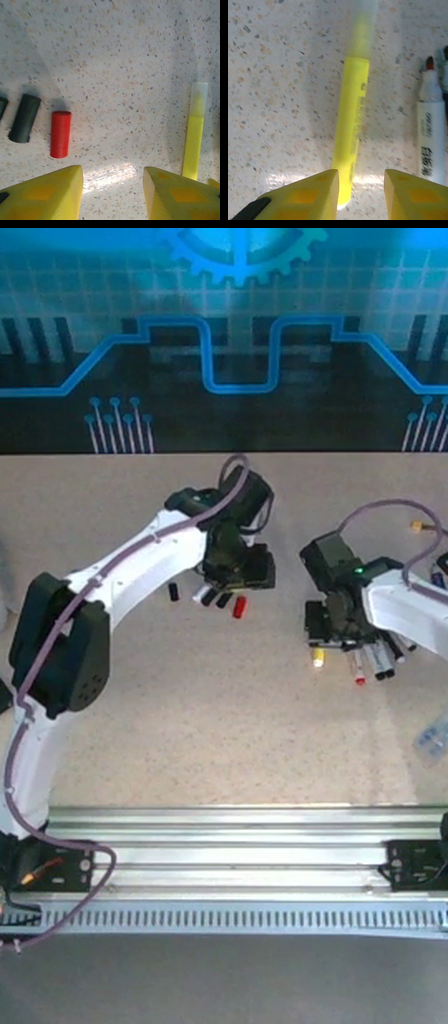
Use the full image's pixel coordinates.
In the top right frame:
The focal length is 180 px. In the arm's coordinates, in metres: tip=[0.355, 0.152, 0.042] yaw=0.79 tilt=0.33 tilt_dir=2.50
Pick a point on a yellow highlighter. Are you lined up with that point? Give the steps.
Yellow highlighter: pixel (351, 133)
Spot straight below the gripper: (363, 155)
Gap right in the image ≈ -0.006 m
Gap up in the image ≈ 0.019 m
Image right, in the arm's axes = (cos(yaw), sin(yaw)) = (cos(0.79), sin(0.79)) = (0.704, 0.710)
Image up, in the arm's axes = (-sin(yaw), cos(yaw)) = (-0.710, 0.704)
Move = gap right × image right + gap up × image up = -0.006 × (0.704, 0.710) + 0.019 × (-0.710, 0.704) = (-0.018, 0.009) m
Goal = tip + move = (0.355, 0.152) + (-0.018, 0.009) = (0.337, 0.161) m
Distance to move = √((-0.018)² + 0.009²) = 0.02012 m
Lined up (within 0.02 m)? 0.02012 ≥ 0.02, so no
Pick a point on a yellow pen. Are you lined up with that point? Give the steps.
Yellow pen: pixel (351, 151)
Spot straight below the gripper: (363, 155)
Gap right in the image ≈ -0.007 m
Gap up in the image ≈ 0.007 m
Image right, in the arm's axes = (cos(yaw), sin(yaw)) = (cos(0.79), sin(0.79)) = (0.704, 0.710)
Image up, in the arm's axes = (-sin(yaw), cos(yaw)) = (-0.710, 0.704)
Move = gap right × image right + gap up × image up = -0.007 × (0.704, 0.710) + 0.007 × (-0.710, 0.704) = (-0.010, 0.000) m
Goal = tip + move = (0.355, 0.152) + (-0.010, 0.000) = (0.345, 0.152) m
Distance to move = √((-0.010)² + 0.000²) = 0.010 m
Lined up (within 0.02 m)? 0.010 < 0.02, so yes
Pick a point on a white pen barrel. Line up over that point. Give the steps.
White pen barrel: pixel (427, 158)
Spot straight below the gripper: (363, 155)
Gap right in the image ≈ 0.039 m
Gap up in the image ≈ 0.003 m
Image right, in the arm's axes = (cos(yaw), sin(yaw)) = (cos(0.79), sin(0.79)) = (0.704, 0.710)
Image up, in the arm's axes = (-sin(yaw), cos(yaw)) = (-0.710, 0.704)
Move = gap right × image right + gap up × image up = 0.039 × (0.704, 0.710) + 0.003 × (-0.710, 0.704) = (0.025, 0.030) m
Goal = tip + move = (0.355, 0.152) + (0.025, 0.030) = (0.380, 0.182) m
Distance to move = √(0.025² + 0.030²) = 0.039 m
Lined up before the move (within 0.02 m)? 0.039 ≥ 0.02, so no
